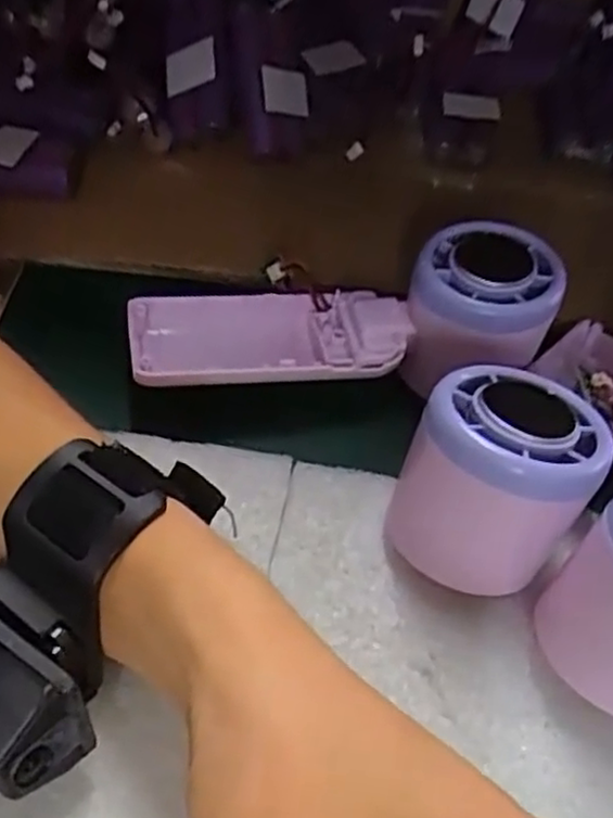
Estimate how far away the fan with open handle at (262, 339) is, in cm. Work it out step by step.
Opposite edges: (132, 377), (566, 278)
Physical span ≈ 17.7 cm
Span in pixels = √((566 − 132)² + (377 − 278)²) = 445 px
Focal length ≈ 770 px
Depth = focal length × physical span ÷ span in pixels = 770 × 17.7 ÷ 445 = 30.6 cm
